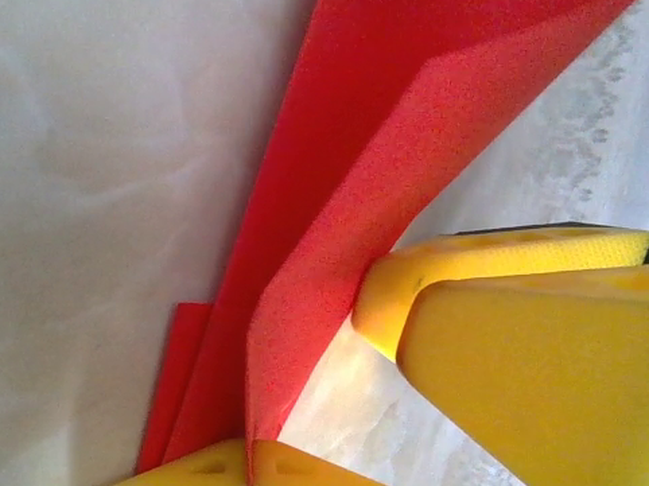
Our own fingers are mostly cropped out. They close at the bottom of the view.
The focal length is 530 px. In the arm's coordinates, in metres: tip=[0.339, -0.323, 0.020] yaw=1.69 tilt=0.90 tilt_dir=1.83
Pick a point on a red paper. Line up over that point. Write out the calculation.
Red paper: pixel (362, 148)
Spot straight below the gripper: (232, 455)
Gap right in the image ~ 0.021 m
Gap up in the image ~ 0.053 m
Image right, in the arm's axes = (cos(yaw), sin(yaw)) = (cos(1.69), sin(1.69)) = (-0.119, 0.993)
Image up, in the arm's axes = (-sin(yaw), cos(yaw)) = (-0.993, -0.119)
Move = gap right * image right + gap up * image up = 0.021 * (-0.119, 0.993) + 0.053 * (-0.993, -0.119) = (-0.055, 0.015) m
Goal = tip + move = (0.339, -0.323) + (-0.055, 0.015) = (0.284, -0.308) m
Distance to move = sqrt((-0.055)**2 + 0.015**2) = 0.057 m
Lined up before moving (within 0.02 m)? 0.057 >= 0.02, so no
